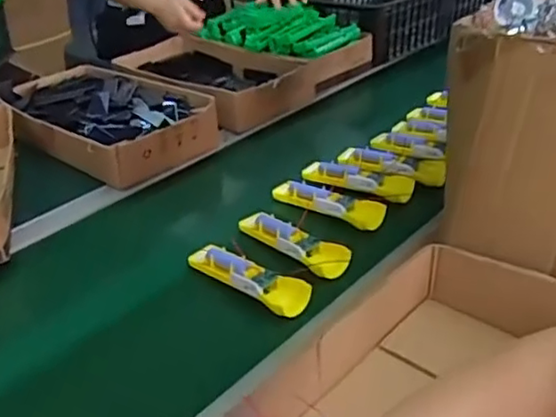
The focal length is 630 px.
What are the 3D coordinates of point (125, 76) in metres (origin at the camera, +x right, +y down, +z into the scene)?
(-0.281, -0.246, 1.141)

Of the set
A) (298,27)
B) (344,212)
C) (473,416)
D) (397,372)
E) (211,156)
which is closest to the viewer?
(473,416)

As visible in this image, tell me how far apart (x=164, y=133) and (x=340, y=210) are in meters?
0.294

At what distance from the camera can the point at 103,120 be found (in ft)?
3.211

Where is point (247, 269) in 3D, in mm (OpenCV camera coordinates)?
(-35, 71, 726)

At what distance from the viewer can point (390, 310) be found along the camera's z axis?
665 mm

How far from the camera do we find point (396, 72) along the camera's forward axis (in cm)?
128.3

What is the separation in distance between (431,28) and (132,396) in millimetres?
1011

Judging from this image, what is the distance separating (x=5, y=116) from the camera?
102.6 cm

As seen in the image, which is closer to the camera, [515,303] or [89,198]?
[515,303]

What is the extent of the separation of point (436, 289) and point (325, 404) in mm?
172

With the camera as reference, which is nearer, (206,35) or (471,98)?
(471,98)

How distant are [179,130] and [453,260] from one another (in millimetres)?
485

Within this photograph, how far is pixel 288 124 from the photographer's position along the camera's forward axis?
116.4 cm

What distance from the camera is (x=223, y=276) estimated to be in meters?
0.748

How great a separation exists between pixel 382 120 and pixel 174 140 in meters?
0.478

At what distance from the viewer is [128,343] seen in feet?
2.465

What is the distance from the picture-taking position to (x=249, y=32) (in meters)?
1.261

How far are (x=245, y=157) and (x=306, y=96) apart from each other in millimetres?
197

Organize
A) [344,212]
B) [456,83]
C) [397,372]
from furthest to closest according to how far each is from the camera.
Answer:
[344,212], [456,83], [397,372]

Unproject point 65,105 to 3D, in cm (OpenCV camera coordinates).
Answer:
(-36.0, -17.5, 103.6)

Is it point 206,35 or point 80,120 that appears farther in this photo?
point 206,35

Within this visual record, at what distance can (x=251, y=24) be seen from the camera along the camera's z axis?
1.276 m
